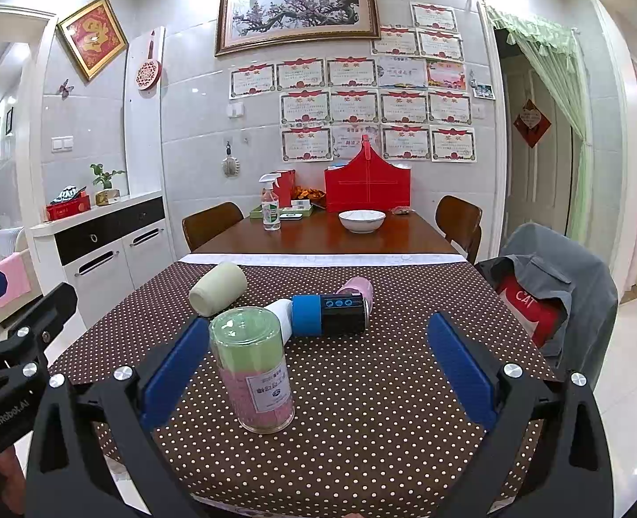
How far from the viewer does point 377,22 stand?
106.8 cm

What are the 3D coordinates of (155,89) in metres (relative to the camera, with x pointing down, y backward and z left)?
(-1.108, -1.315, 1.098)

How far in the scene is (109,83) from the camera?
1.166 meters

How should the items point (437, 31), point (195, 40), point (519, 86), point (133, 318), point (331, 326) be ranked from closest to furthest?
1. point (331, 326)
2. point (133, 318)
3. point (437, 31)
4. point (195, 40)
5. point (519, 86)

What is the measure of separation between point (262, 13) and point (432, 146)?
4.289ft

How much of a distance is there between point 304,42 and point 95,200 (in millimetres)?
1511

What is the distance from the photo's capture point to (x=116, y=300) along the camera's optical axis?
117.2 centimetres

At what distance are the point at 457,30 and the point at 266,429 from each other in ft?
6.275

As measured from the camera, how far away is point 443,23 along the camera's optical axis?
101.3cm

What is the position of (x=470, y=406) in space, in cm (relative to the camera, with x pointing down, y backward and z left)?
(5.2, -7.3, -5.2)

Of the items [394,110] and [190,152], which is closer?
[394,110]

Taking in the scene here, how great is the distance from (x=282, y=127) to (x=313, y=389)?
4.600 feet

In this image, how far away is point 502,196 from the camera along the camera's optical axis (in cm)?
136.4

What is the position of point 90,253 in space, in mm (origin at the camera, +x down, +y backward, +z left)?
(2, -997, 1119)

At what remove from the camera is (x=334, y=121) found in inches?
52.97

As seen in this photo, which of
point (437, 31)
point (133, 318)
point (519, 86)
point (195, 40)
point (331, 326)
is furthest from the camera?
point (519, 86)

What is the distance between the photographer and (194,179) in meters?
1.549

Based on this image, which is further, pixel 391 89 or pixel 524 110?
pixel 524 110

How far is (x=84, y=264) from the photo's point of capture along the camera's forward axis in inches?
37.57

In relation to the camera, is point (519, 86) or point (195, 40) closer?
point (195, 40)

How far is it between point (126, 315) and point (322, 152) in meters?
1.261

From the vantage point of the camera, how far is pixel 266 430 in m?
0.255

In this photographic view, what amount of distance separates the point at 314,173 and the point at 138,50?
1650 mm
